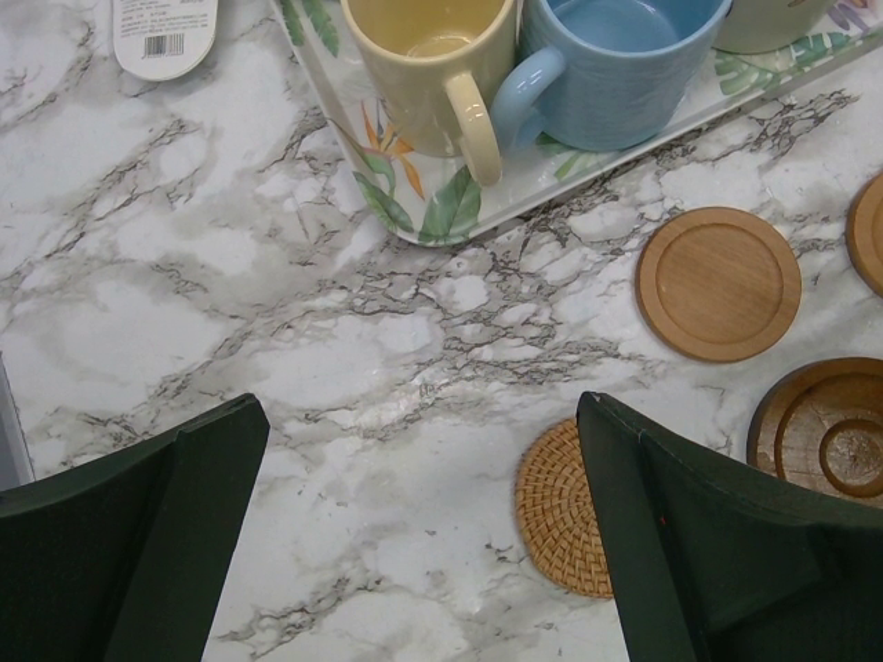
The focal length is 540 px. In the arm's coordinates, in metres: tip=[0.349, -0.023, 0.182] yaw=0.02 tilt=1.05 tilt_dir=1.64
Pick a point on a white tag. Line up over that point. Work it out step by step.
White tag: pixel (163, 37)
Spot straight below the gripper: (458, 420)
Gap right in the picture: about -0.183 m
Gap up in the picture: about 0.242 m
Picture right, in the arm's axes = (cos(yaw), sin(yaw)) = (cos(0.02), sin(0.02)) = (1.000, 0.020)
Picture up, in the arm's axes = (-sin(yaw), cos(yaw)) = (-0.020, 1.000)
Move = gap right * picture right + gap up * picture up = -0.183 * (1.000, 0.020) + 0.242 * (-0.020, 1.000) = (-0.188, 0.238) m
Goal = tip + move = (0.349, -0.023) + (-0.188, 0.238) = (0.161, 0.215) m
Length of the move = sqrt((-0.188)^2 + 0.238^2) = 0.303 m
Already lined up (within 0.02 m)? 0.303 >= 0.02, so no
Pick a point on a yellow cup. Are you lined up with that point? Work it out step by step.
Yellow cup: pixel (451, 68)
Spot straight below the gripper: (458, 420)
Gap right in the picture: about 0.006 m
Gap up in the picture: about 0.154 m
Picture right, in the arm's axes = (cos(yaw), sin(yaw)) = (cos(0.02), sin(0.02)) = (1.000, 0.020)
Picture up, in the arm's axes = (-sin(yaw), cos(yaw)) = (-0.020, 1.000)
Move = gap right * picture right + gap up * picture up = 0.006 * (1.000, 0.020) + 0.154 * (-0.020, 1.000) = (0.003, 0.154) m
Goal = tip + move = (0.349, -0.023) + (0.003, 0.154) = (0.352, 0.131) m
Length of the move = sqrt(0.003^2 + 0.154^2) = 0.154 m
Lined up (within 0.02 m)? 0.154 >= 0.02, so no
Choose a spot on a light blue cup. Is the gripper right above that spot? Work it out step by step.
Light blue cup: pixel (604, 72)
Spot straight below the gripper: (458, 420)
Gap right in the picture: about 0.076 m
Gap up in the picture: about 0.156 m
Picture right, in the arm's axes = (cos(yaw), sin(yaw)) = (cos(0.02), sin(0.02)) = (1.000, 0.020)
Picture up, in the arm's axes = (-sin(yaw), cos(yaw)) = (-0.020, 1.000)
Move = gap right * picture right + gap up * picture up = 0.076 * (1.000, 0.020) + 0.156 * (-0.020, 1.000) = (0.073, 0.158) m
Goal = tip + move = (0.349, -0.023) + (0.073, 0.158) = (0.422, 0.135) m
Length of the move = sqrt(0.073^2 + 0.158^2) = 0.174 m
Lined up (within 0.02 m)? 0.174 >= 0.02, so no
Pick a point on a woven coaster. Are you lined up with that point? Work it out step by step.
Woven coaster: pixel (553, 499)
Spot straight below the gripper: (458, 420)
Gap right in the picture: about 0.052 m
Gap up in the picture: about -0.044 m
Picture right, in the arm's axes = (cos(yaw), sin(yaw)) = (cos(0.02), sin(0.02)) = (1.000, 0.020)
Picture up, in the arm's axes = (-sin(yaw), cos(yaw)) = (-0.020, 1.000)
Move = gap right * picture right + gap up * picture up = 0.052 * (1.000, 0.020) + (-0.044) * (-0.020, 1.000) = (0.053, -0.043) m
Goal = tip + move = (0.349, -0.023) + (0.053, -0.043) = (0.402, -0.066) m
Length of the move = sqrt(0.053^2 + (-0.043)^2) = 0.068 m
Lined up (within 0.02 m)? 0.068 >= 0.02, so no
